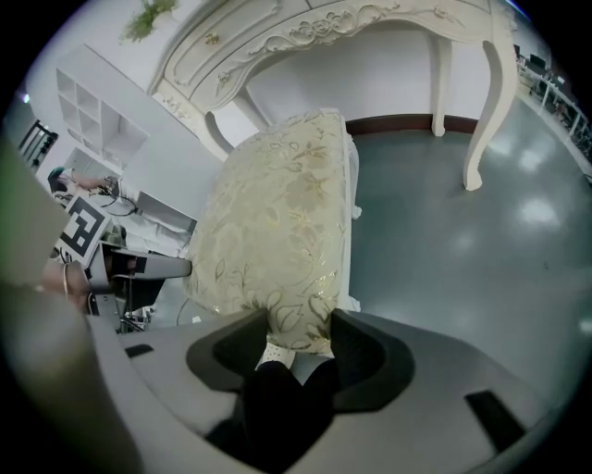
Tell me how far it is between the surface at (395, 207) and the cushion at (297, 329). 60.3 cm
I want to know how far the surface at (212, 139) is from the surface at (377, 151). 77.6 cm
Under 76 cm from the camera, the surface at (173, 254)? no
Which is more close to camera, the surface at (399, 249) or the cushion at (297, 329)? the cushion at (297, 329)
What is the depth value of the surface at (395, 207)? 49.9 cm
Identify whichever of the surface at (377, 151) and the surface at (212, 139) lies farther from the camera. the surface at (377, 151)
